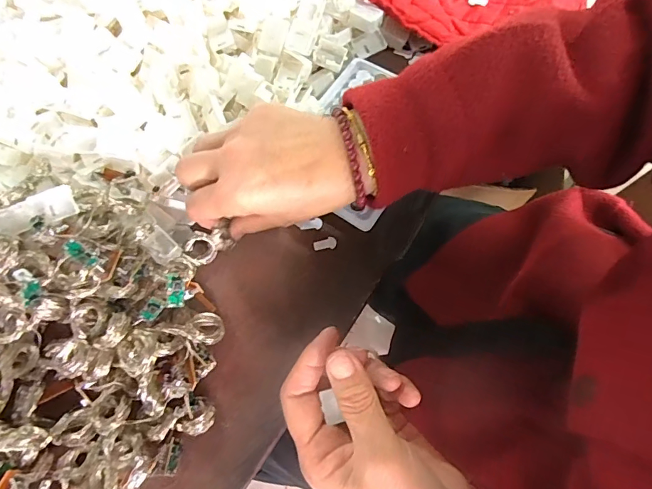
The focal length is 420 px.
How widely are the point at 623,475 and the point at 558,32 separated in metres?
0.23

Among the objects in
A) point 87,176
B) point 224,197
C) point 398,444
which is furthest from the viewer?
point 87,176

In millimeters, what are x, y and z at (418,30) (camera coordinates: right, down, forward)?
(79, -185, 362)

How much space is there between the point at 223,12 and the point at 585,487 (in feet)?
1.33

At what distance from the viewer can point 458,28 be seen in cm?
37.4

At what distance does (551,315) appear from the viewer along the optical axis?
0.34 meters

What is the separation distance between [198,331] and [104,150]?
0.485 feet

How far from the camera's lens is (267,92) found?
0.34 metres

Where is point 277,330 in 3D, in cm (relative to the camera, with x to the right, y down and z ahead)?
(-3.5, 6.2, 30.3)

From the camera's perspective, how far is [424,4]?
0.37m

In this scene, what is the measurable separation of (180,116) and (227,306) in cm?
14.9

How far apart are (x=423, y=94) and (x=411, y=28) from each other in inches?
6.70

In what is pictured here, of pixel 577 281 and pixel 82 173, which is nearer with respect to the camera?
pixel 82 173

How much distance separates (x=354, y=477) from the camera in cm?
21.5

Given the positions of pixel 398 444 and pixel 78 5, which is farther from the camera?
pixel 78 5

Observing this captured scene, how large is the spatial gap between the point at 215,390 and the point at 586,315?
0.25 m

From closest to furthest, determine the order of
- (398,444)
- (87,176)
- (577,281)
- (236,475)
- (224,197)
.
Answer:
1. (398,444)
2. (224,197)
3. (236,475)
4. (87,176)
5. (577,281)

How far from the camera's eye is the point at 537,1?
387mm

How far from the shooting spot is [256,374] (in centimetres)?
29.5

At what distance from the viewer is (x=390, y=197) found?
0.837 ft

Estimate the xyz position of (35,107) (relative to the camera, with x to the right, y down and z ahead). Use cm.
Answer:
(-21.6, -10.2, 31.3)

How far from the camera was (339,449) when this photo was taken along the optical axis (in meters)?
0.23
